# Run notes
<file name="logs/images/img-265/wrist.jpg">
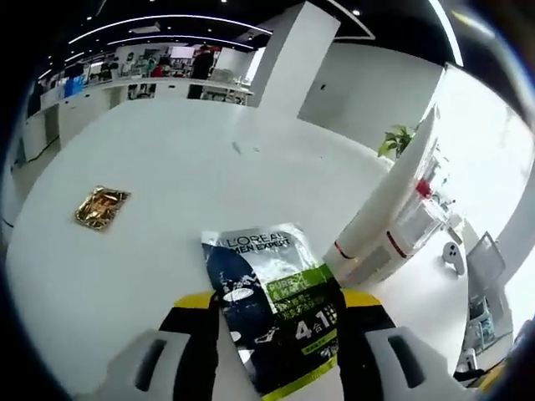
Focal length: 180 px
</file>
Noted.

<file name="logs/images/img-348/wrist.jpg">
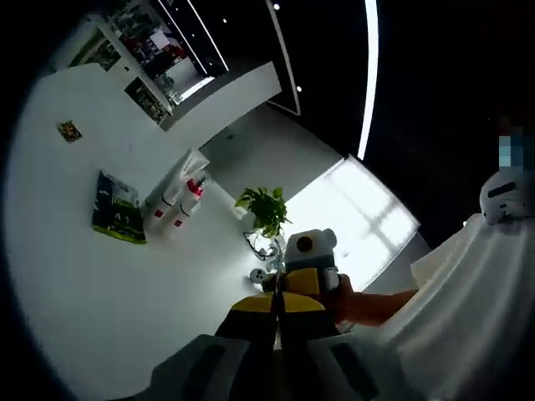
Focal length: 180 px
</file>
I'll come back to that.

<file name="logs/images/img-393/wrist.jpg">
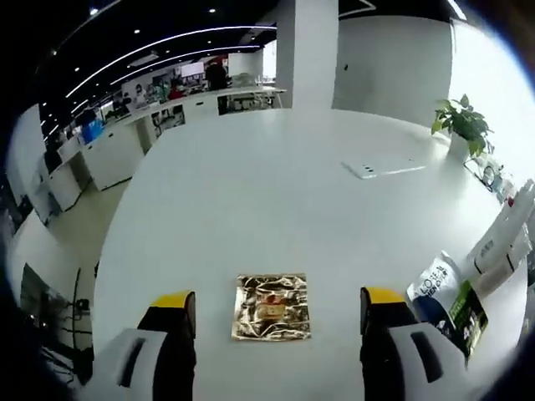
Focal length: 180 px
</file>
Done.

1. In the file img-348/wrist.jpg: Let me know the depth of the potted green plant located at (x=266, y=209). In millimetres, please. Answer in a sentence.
The camera's distance to the potted green plant located at (x=266, y=209) comes out to 1148 millimeters.
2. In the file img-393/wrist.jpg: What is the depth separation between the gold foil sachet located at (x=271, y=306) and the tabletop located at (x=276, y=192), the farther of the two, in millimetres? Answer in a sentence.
With the gold foil sachet located at (x=271, y=306) set to zero depth, the tabletop located at (x=276, y=192) sits at 110 millimeters.
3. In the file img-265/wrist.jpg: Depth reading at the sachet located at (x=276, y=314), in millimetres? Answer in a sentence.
The z-distance from the camera to the sachet located at (x=276, y=314) is 122 millimeters.
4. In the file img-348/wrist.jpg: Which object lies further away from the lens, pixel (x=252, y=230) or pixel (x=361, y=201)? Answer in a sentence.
Between pixel (x=361, y=201) and pixel (x=252, y=230), the one that lies farther from the camera is pixel (x=361, y=201).
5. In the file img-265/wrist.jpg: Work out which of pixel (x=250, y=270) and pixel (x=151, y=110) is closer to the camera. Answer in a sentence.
Between pixel (x=250, y=270) and pixel (x=151, y=110), the one more in the foreground is pixel (x=250, y=270).
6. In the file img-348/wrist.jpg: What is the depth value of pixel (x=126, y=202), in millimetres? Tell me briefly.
Pixel (x=126, y=202) is at a depth of 258 millimeters.
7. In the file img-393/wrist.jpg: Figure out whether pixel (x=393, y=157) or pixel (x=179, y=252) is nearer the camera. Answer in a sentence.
Between pixel (x=179, y=252) and pixel (x=393, y=157), the one closer to the camera is pixel (x=179, y=252).
